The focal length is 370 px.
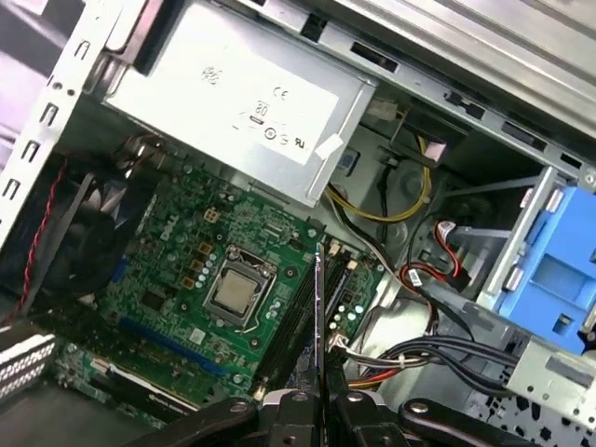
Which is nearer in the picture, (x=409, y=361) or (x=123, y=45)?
(x=123, y=45)

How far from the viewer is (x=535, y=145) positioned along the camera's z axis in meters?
0.20

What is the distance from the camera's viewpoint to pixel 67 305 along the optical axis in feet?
1.05

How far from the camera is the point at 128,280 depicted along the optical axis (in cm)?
35.0

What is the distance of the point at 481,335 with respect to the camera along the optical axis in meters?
0.31

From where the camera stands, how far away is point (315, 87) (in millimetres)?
205

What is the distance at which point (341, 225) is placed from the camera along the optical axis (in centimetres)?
35.6

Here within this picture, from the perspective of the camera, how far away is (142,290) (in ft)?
1.15

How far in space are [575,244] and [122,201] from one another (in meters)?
0.29

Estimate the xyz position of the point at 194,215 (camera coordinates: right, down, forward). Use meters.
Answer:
(-0.096, -0.012, 0.345)

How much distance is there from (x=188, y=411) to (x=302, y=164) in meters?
0.21

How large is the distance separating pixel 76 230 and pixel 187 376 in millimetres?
156

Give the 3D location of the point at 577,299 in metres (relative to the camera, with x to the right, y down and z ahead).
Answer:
(0.154, 0.039, 0.200)

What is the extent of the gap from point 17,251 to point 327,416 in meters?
0.19

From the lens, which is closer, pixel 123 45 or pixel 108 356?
pixel 123 45

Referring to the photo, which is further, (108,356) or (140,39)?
(108,356)

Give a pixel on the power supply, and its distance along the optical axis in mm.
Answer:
(232, 102), 206 mm

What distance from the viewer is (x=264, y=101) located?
0.21m

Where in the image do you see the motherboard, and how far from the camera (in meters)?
(177, 271), 0.350 meters
